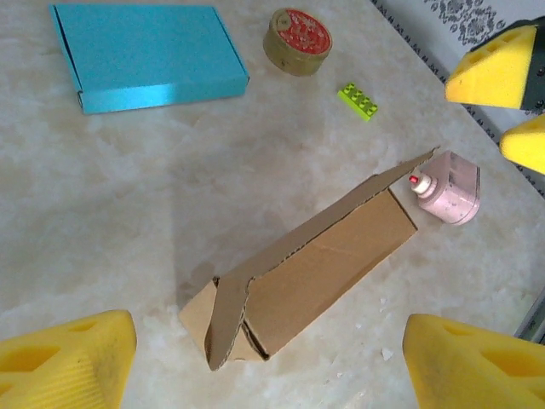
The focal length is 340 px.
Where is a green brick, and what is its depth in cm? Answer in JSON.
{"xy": [358, 100], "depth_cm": 51.2}
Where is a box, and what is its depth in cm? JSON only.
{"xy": [324, 265], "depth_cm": 20.7}
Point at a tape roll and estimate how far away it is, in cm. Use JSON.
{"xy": [297, 41], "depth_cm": 47.6}
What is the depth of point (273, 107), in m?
0.459
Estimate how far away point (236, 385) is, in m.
0.299
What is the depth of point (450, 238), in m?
0.468
